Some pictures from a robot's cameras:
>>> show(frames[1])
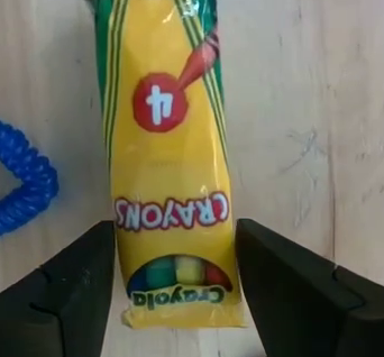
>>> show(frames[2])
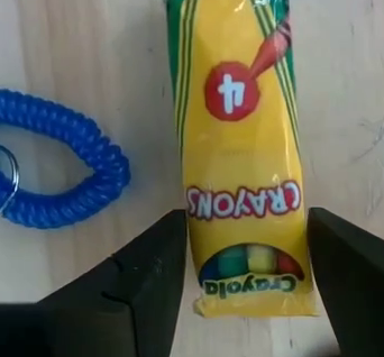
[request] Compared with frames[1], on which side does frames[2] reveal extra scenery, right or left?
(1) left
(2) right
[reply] (1)
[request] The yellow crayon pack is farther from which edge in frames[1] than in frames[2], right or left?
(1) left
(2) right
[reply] (2)
